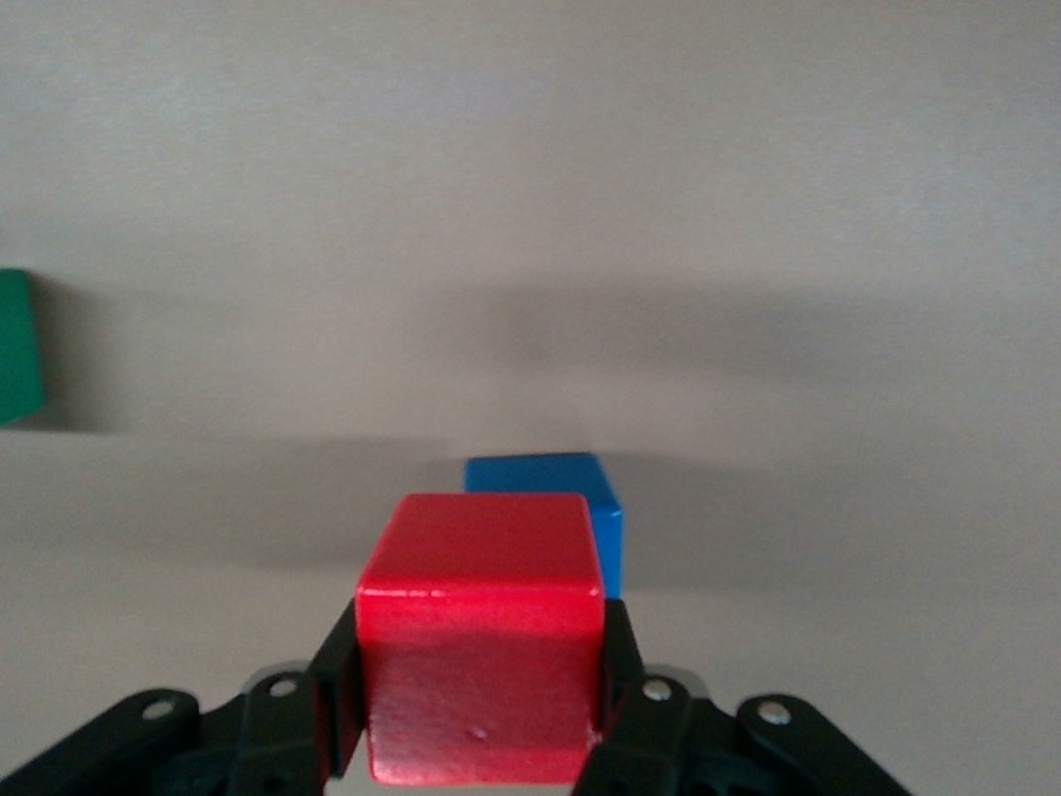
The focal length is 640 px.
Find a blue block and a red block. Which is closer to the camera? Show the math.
Blue block: at (576, 473), depth ≈ 22.6 cm
Red block: at (481, 589), depth ≈ 13.1 cm
Comparison: 13.1 < 22.6
Closer: red block
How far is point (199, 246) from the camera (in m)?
0.215
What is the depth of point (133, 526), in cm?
24.1
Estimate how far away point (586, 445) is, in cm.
24.2
